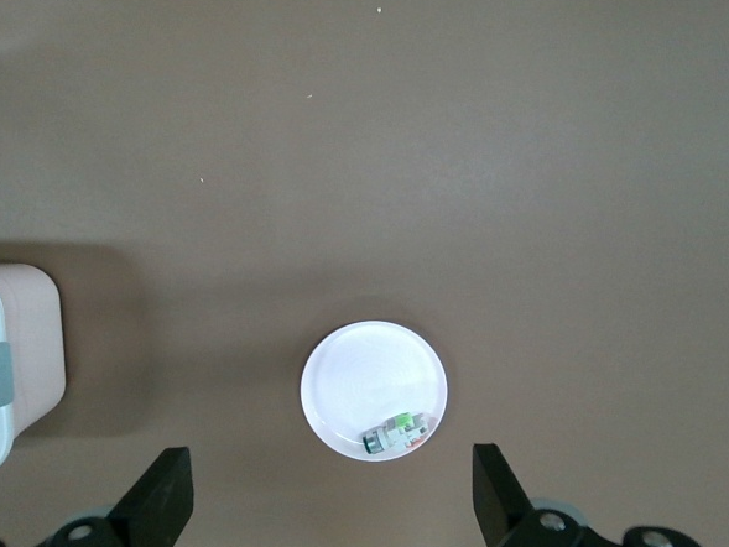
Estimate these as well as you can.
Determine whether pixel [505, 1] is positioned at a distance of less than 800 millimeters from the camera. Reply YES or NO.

YES.

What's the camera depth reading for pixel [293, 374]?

618 millimeters.

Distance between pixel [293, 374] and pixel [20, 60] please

510 millimeters.

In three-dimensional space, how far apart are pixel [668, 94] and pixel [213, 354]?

644 millimeters.

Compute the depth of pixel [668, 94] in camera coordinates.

569 millimeters.

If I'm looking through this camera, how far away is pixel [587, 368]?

609 millimeters.

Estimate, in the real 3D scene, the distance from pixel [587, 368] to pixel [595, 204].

207 millimeters.

